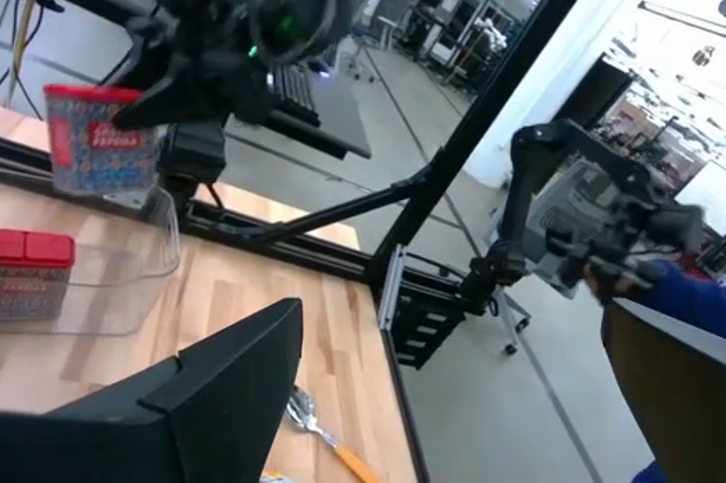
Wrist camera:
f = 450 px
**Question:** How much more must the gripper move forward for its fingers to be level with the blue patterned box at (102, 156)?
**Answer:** Estimated 27.2 cm.

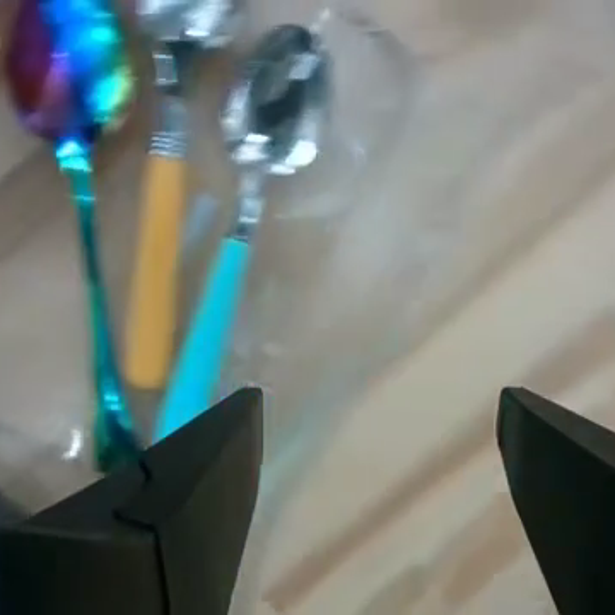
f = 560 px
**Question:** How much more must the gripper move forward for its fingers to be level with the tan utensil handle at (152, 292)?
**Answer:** Estimated 11.4 cm.

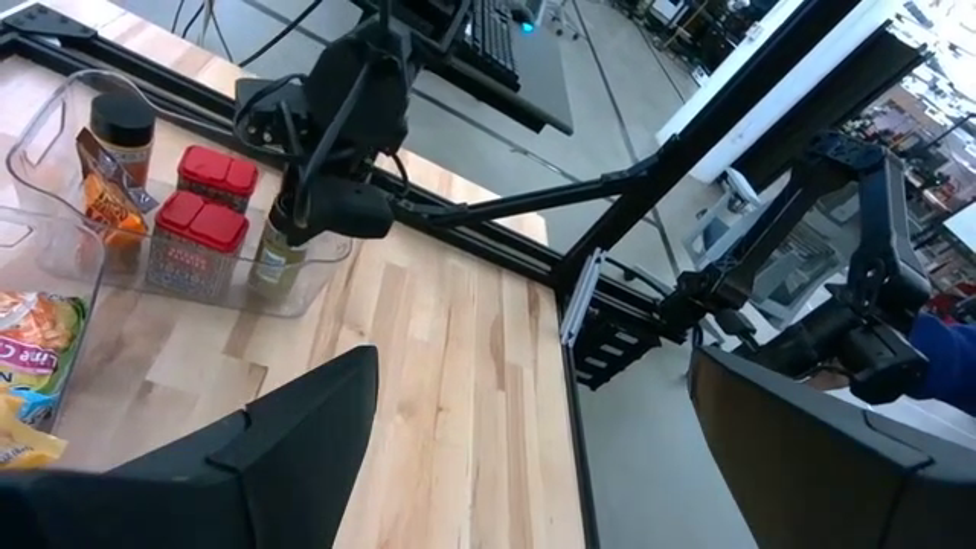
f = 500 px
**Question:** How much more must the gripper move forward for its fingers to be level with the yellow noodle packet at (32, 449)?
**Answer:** Estimated 11.9 cm.

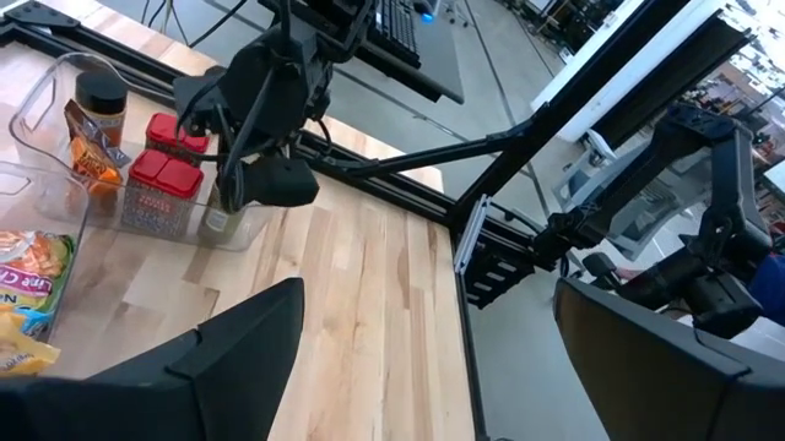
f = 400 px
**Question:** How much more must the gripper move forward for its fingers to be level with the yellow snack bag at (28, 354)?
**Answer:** Estimated 12.0 cm.

